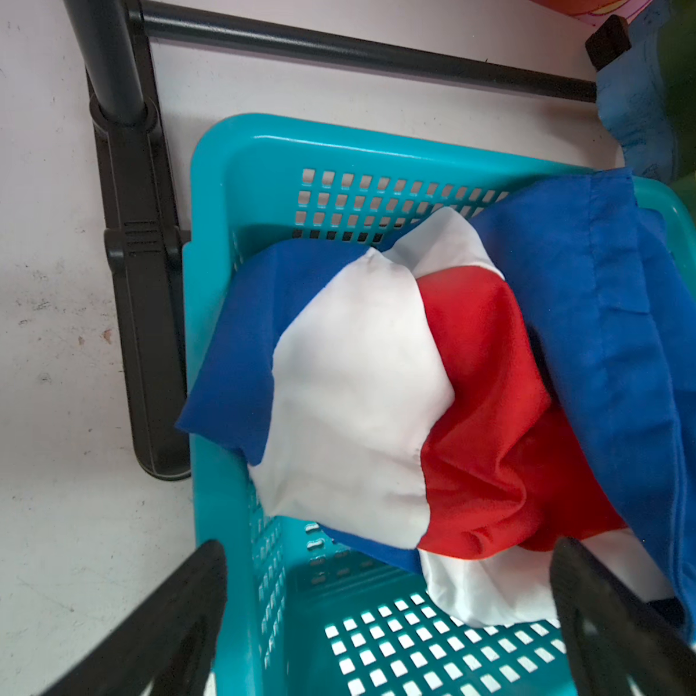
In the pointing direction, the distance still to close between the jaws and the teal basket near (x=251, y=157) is 13.8 cm.
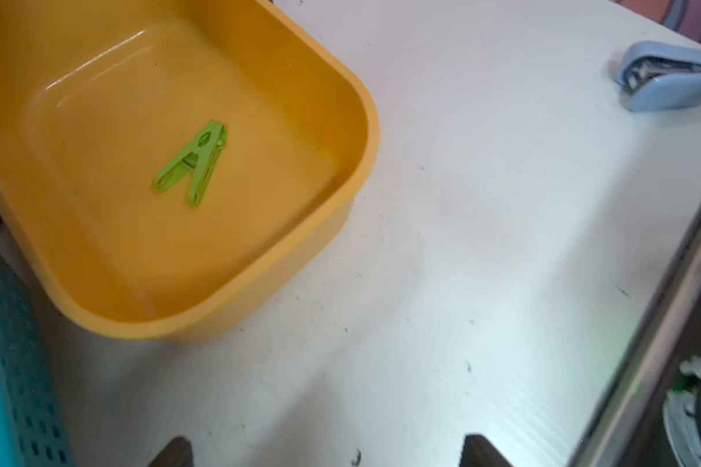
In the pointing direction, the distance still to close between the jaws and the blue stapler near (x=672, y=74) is 20.9 cm.
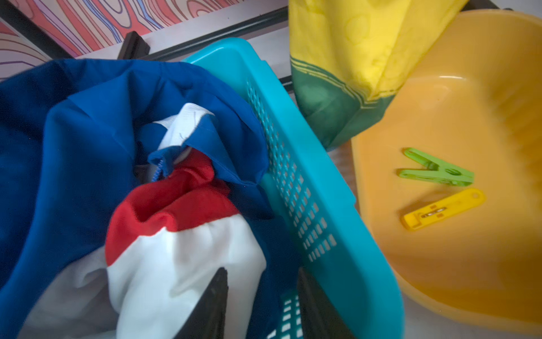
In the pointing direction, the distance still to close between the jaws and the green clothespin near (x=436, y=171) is 10.4 cm.
